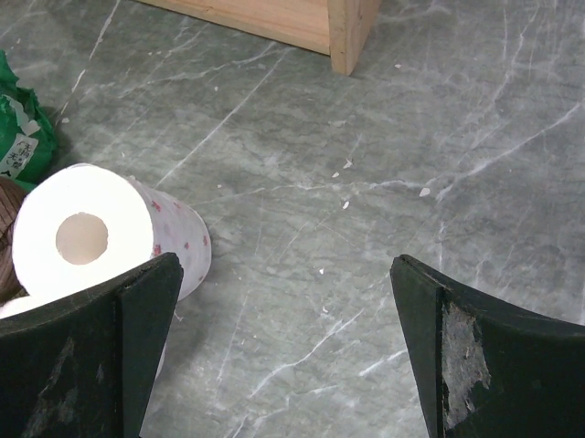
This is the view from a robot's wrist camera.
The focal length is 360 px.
What's the straight-line gap from fingertip to the brown-wrapped roll seen at [13, 195]?
1: 9.9 inches 2: 5.5 inches 3: 17.6 inches
=> 1: 9.9 inches
